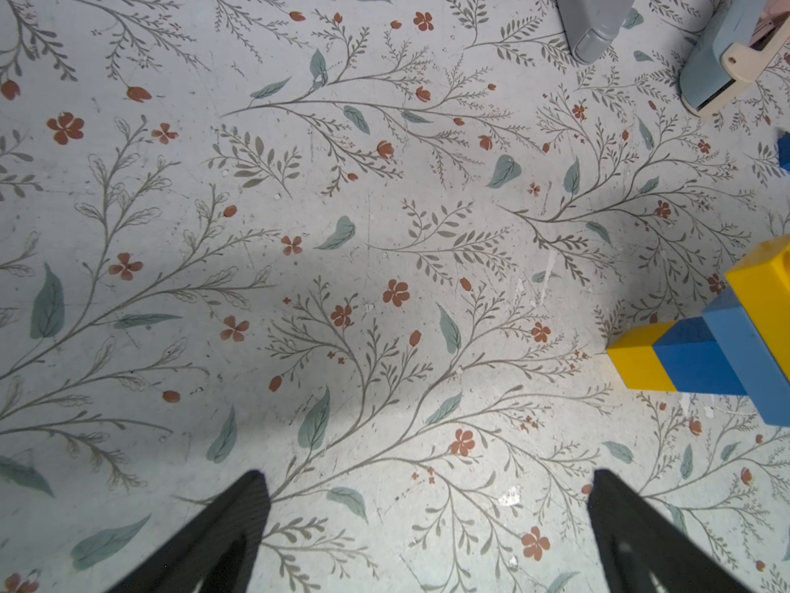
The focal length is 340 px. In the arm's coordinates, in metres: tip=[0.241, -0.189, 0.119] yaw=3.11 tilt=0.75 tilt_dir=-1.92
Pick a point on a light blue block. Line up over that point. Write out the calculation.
Light blue block: pixel (755, 355)
Spot straight below the gripper: (375, 432)
Offset right in the image: about 0.168 m
Offset up in the image: about 0.038 m
Image right, in the arm's axes = (cos(yaw), sin(yaw)) = (cos(3.11), sin(3.11)) = (-1.000, 0.032)
Image up, in the arm's axes = (-sin(yaw), cos(yaw)) = (-0.032, -1.000)
Move = offset right * image right + offset up * image up = 0.168 * (-1.000, 0.032) + 0.038 * (-0.032, -1.000) = (-0.169, -0.033) m
Target = tip + move = (0.241, -0.189) + (-0.169, -0.033) = (0.072, -0.222) m
Length of the move = sqrt((-0.169)^2 + (-0.033)^2) = 0.172 m
Lined up to begin with (within 0.02 m)? 0.172 >= 0.02, so no
